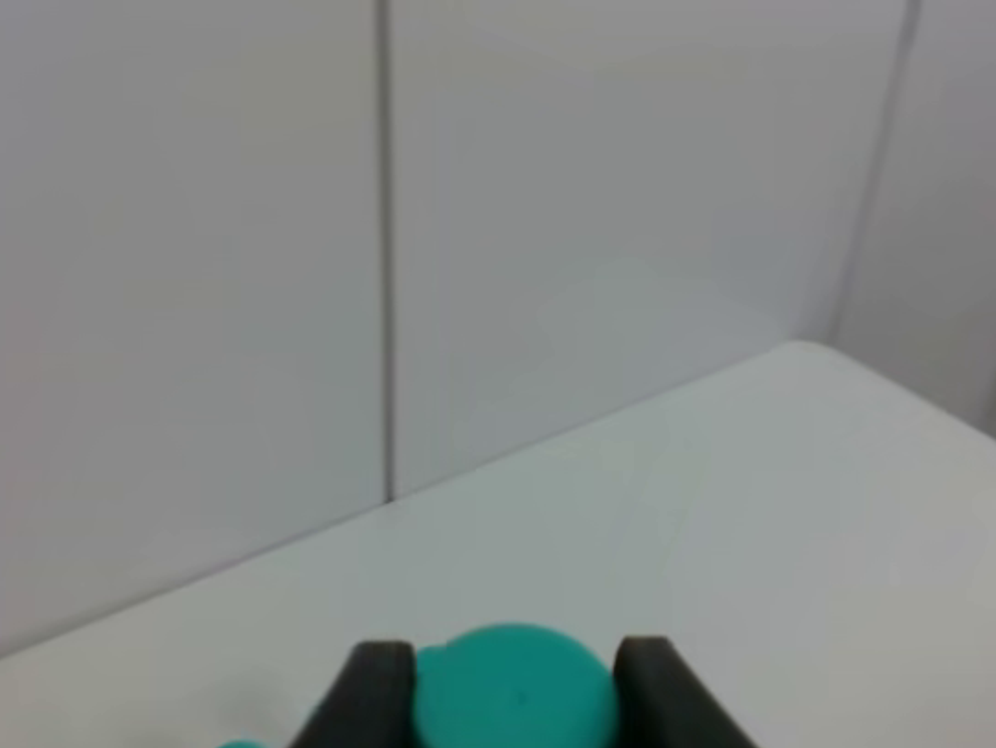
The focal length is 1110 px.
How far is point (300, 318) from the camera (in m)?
0.530
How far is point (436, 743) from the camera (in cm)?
10.2
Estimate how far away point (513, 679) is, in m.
0.108
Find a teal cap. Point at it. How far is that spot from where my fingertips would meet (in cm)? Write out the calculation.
Where the fingertips would meet: at (517, 719), depth: about 12.4 cm
Teal cap: at (515, 699), depth: about 10.5 cm
Ahead = object depth - fingertip depth = 10.5 - 12.4 = -1.9 cm
Right of the fingertips: about -0.1 cm
Down from the fingertips: about -0.6 cm
Total distance = sqrt(ahead^2 + right^2 + down^2) = sqrt((-1.9)^2 + (-0.1)^2 + (-0.6)^2) = 2.0 cm
